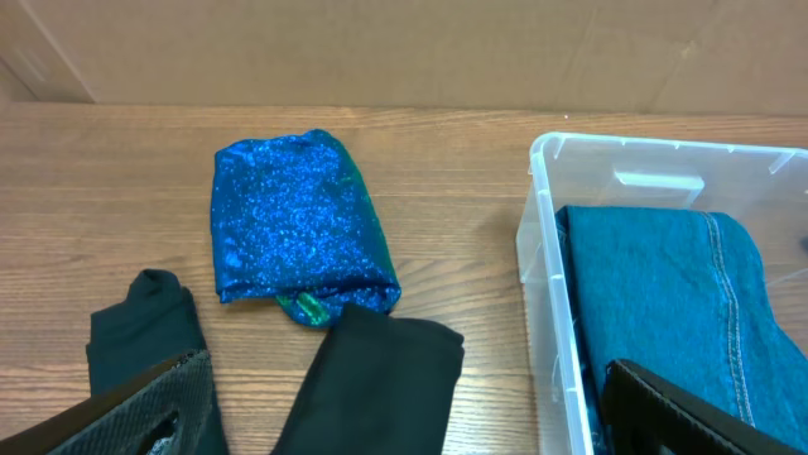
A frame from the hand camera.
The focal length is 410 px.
Scanning sideways across the image, starting from which edge, left or right, would the jeans at (669, 301) turn up later?
(1) right
(2) left
2
Which image direction, left or right, takes a centred tool away from the jeans at (669, 301)?
(1) left
(2) right
1
After flipping this image so top swaps with bottom, is the container at (741, 181) on the right or left?
(1) right
(2) left
1
To bring the container at (741, 181) to the middle of the view, should the viewport pan left or right?
(1) right
(2) left
1
